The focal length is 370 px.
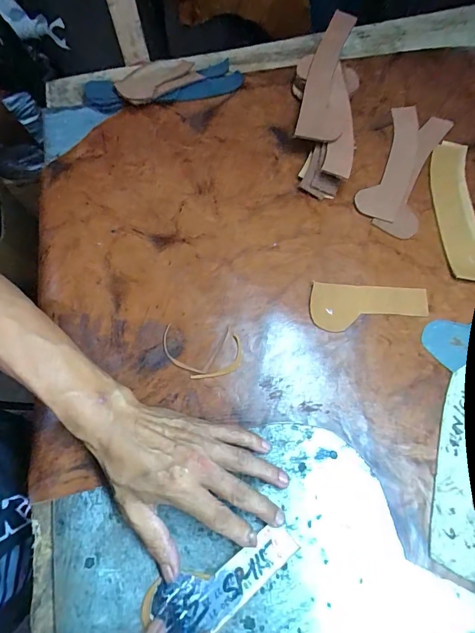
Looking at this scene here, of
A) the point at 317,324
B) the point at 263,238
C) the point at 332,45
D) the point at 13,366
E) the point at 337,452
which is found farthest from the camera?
the point at 332,45

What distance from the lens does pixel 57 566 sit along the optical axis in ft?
1.01

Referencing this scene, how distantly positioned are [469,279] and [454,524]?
9.68 inches

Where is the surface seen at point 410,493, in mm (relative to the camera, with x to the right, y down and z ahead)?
(154, 157, 333)

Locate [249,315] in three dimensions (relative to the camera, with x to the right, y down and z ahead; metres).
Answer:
(0.013, -0.001, 0.404)

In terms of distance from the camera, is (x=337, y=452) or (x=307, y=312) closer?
(x=337, y=452)

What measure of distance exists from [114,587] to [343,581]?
7.30 inches

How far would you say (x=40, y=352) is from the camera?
307 mm

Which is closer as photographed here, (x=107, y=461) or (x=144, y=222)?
(x=107, y=461)

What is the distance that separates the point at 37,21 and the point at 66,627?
143.3cm

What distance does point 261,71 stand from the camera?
1.825 feet

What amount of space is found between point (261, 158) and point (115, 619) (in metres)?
0.51

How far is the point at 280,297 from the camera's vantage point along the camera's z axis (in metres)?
0.41

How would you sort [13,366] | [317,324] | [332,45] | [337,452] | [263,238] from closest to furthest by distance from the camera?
[13,366]
[337,452]
[317,324]
[263,238]
[332,45]

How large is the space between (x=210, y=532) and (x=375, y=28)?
0.74 metres

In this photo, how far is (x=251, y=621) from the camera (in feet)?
0.97

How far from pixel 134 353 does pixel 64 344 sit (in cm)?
8.1

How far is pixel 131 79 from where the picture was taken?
1.850ft

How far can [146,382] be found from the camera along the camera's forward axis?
0.37m

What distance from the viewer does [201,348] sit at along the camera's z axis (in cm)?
38.9

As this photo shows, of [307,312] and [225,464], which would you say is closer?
[225,464]

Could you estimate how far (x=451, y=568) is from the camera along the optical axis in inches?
12.20

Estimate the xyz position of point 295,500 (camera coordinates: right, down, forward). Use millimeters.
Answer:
(52, 164, 333)
